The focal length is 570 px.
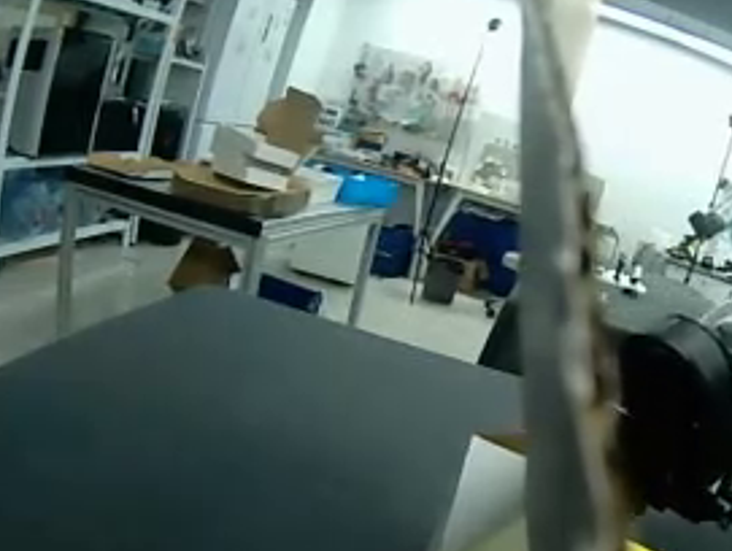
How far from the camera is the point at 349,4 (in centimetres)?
484.8

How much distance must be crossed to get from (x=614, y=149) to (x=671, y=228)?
84.0 centimetres

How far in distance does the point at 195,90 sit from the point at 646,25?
11.707 ft

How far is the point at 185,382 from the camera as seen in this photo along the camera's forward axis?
0.526m

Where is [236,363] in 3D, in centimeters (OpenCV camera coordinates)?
(-14.1, 8.8, 58.9)

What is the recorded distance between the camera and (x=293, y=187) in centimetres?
157.1

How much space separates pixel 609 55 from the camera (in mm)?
4284

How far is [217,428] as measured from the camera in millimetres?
464

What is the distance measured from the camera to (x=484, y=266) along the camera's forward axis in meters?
4.016

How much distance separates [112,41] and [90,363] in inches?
108.65

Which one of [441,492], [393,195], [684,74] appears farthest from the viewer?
[684,74]

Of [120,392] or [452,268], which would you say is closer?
[120,392]

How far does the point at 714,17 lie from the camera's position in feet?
11.694

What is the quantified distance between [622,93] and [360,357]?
4.504 meters

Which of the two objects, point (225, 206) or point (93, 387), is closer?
point (93, 387)

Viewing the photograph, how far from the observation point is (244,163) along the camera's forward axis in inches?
57.85

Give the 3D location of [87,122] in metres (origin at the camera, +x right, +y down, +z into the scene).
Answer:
(-1.559, -0.809, 2.740)

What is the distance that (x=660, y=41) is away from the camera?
4150 millimetres

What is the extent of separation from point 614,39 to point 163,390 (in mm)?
4860

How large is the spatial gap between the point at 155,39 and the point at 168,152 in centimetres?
76.1

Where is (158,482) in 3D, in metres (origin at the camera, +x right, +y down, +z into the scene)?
(-0.160, 0.140, 0.375)

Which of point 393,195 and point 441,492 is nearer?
point 441,492

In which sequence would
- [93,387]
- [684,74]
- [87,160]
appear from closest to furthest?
[93,387]
[87,160]
[684,74]
